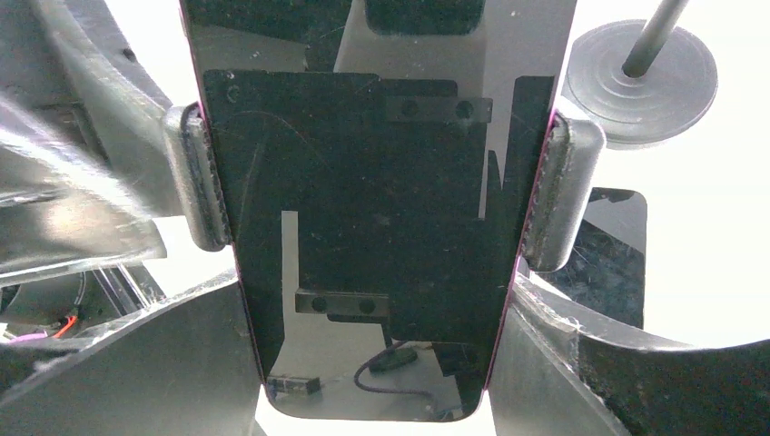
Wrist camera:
The phone near (378, 100) sits eight centimetres from the gripper's fingertips.
